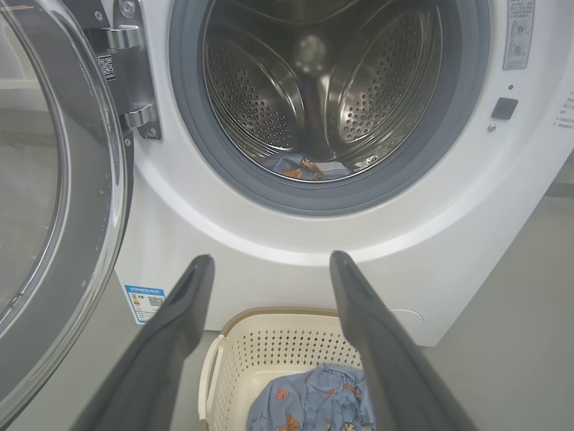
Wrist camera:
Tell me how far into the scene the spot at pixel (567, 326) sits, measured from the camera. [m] 0.622 meters.
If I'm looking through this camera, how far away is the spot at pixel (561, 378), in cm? 52.3 centimeters.
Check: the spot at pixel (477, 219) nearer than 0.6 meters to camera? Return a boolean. True
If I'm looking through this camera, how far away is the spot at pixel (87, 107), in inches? 6.5 inches.
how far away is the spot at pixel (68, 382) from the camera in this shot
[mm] 445 millimeters.
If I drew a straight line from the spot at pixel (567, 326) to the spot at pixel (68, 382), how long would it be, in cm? 96.7 centimeters.
